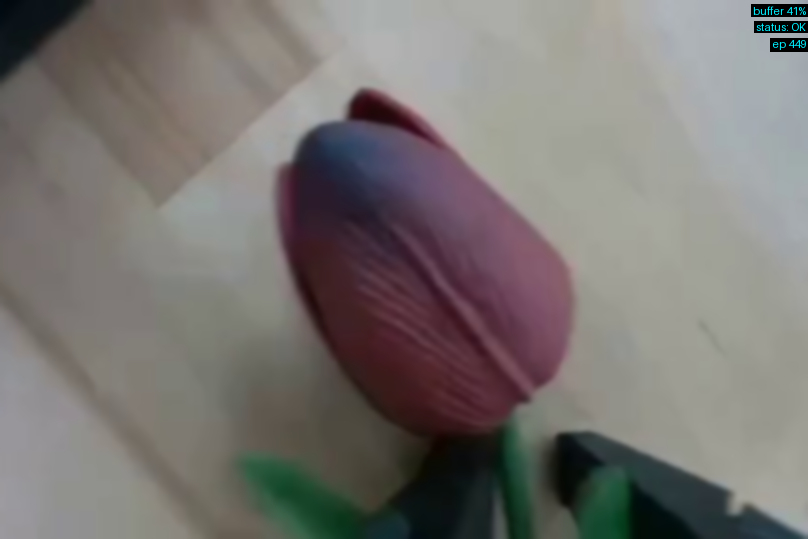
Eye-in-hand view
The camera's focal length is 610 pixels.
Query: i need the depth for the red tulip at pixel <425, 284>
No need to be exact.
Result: 3 inches.
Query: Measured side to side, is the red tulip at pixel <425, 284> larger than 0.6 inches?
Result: Yes.
